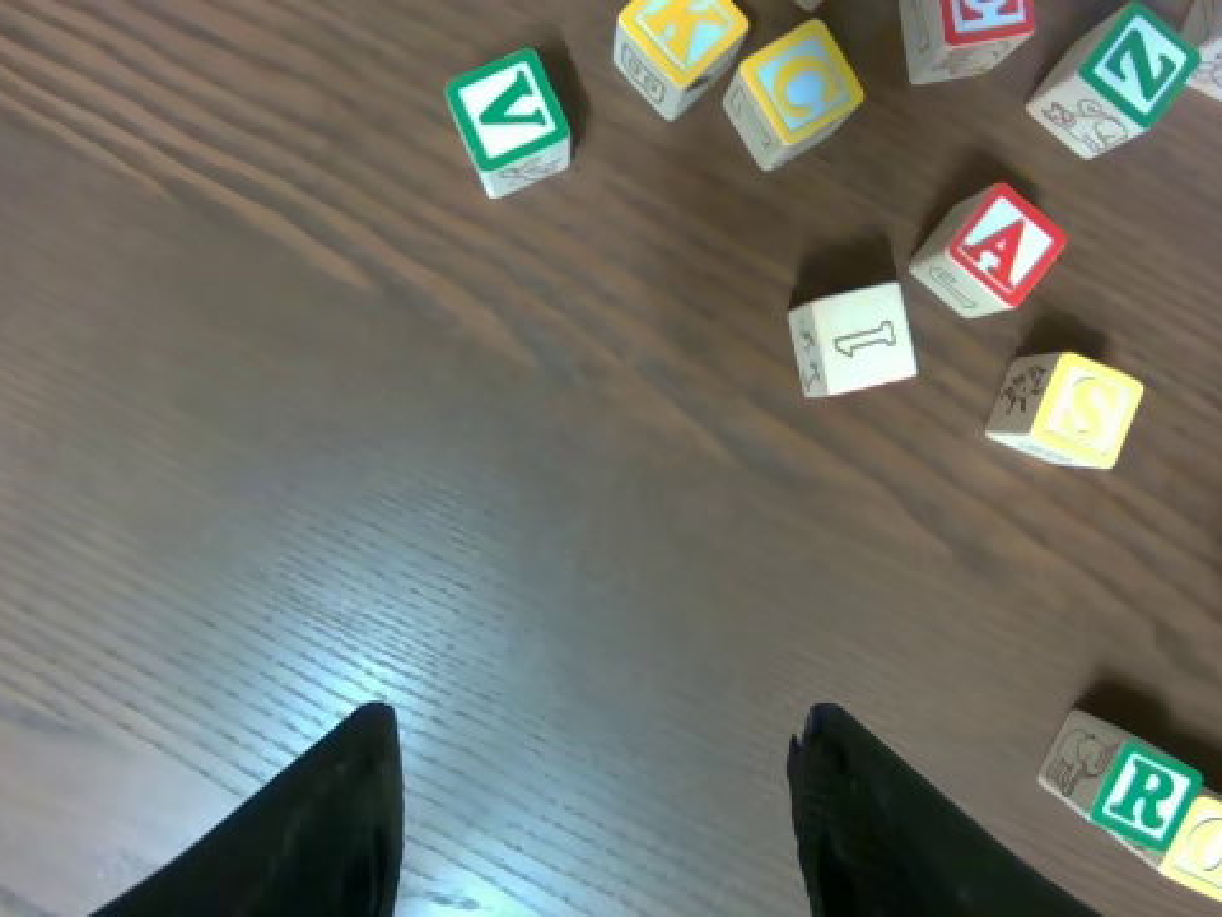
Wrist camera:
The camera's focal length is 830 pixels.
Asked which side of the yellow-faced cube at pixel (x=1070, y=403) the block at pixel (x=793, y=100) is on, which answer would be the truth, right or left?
left
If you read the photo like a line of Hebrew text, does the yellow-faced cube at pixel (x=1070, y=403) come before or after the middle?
before
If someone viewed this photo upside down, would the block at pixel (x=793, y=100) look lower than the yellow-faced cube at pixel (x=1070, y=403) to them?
yes
